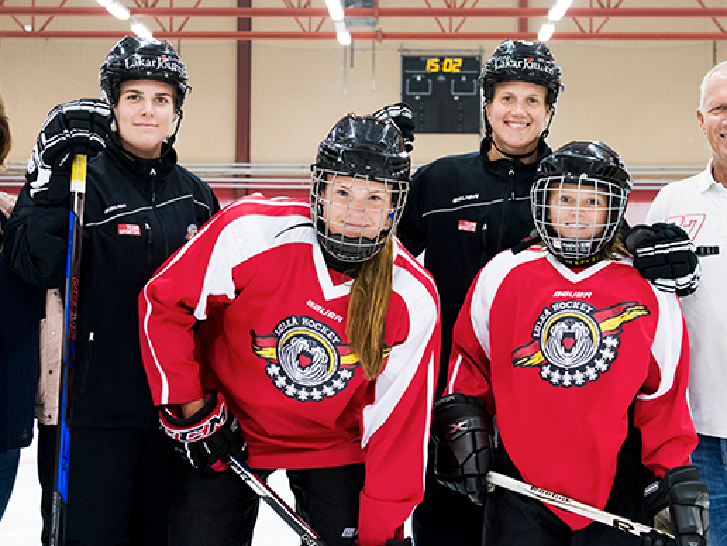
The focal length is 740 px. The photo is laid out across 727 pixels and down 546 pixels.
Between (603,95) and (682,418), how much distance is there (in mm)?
11550

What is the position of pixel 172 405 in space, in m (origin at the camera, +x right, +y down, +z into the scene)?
(-0.46, 0.32, 1.75)

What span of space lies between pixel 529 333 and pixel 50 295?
1240 millimetres

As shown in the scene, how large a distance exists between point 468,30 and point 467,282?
11034 millimetres

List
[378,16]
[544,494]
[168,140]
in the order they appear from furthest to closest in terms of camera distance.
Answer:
1. [378,16]
2. [168,140]
3. [544,494]

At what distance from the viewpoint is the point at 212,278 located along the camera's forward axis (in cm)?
169

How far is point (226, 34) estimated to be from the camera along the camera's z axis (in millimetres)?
11345

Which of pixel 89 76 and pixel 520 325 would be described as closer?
pixel 520 325

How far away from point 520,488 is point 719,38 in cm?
1208

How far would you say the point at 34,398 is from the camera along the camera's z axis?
1.87 m

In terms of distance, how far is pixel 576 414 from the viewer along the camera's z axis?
1.70 metres

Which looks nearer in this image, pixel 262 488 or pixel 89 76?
pixel 262 488

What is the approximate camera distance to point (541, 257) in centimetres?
182

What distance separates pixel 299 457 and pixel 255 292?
43 centimetres

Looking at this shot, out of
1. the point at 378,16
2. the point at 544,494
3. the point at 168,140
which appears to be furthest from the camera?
the point at 378,16

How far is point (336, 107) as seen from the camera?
12.3 meters

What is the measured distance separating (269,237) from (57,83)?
12.2m

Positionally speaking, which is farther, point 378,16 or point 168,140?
point 378,16

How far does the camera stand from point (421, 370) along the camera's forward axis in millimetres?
1769

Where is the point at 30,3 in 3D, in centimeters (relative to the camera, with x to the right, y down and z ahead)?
(-563, -454, 1230)

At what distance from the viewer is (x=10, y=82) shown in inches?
492

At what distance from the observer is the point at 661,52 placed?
12273 mm

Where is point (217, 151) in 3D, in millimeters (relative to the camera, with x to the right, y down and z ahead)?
(-2470, -2050, 12394)
